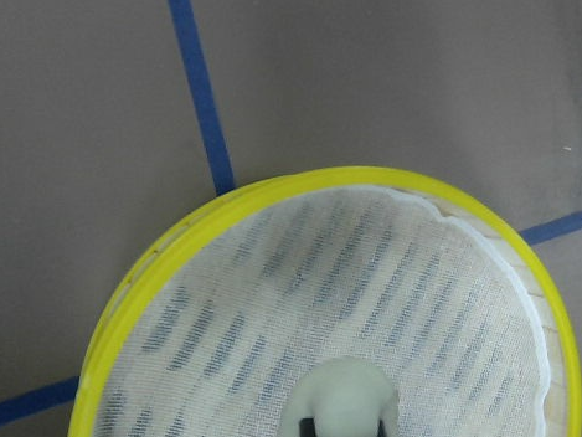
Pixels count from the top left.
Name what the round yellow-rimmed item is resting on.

A grey surface with blue lines

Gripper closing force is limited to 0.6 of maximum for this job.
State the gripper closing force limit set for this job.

The closing force limit is 0.6 of maximum.

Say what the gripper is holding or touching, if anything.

The gripper's tips are at a blurry, pale rounded object, but it isn't clear whether they are holding it.

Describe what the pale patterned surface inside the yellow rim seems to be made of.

It seems to be made of woven fabric or mesh.

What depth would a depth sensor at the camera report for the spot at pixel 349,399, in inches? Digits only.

6.1

